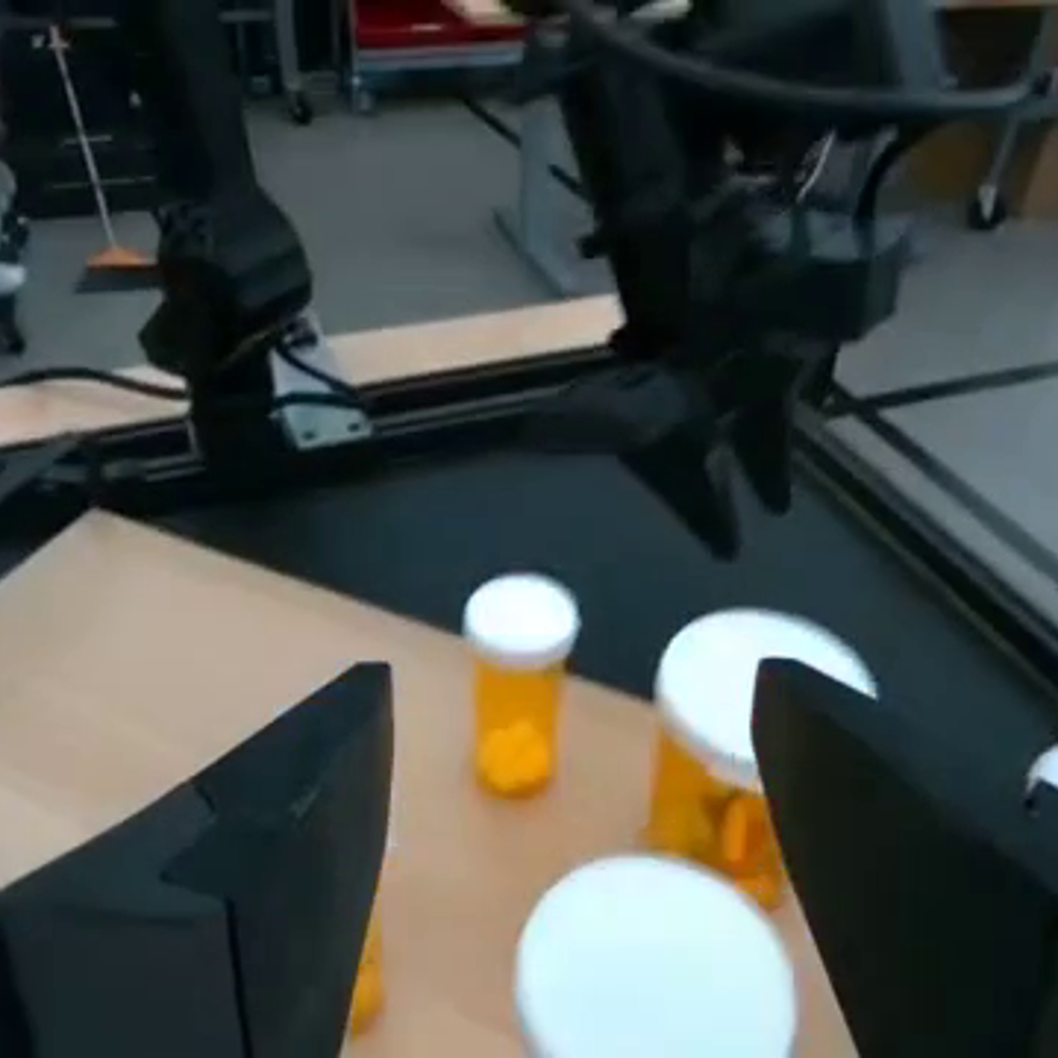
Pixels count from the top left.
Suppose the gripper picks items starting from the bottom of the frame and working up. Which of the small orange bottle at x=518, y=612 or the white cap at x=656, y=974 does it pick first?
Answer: the white cap
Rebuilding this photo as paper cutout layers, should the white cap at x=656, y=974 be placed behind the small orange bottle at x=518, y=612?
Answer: no
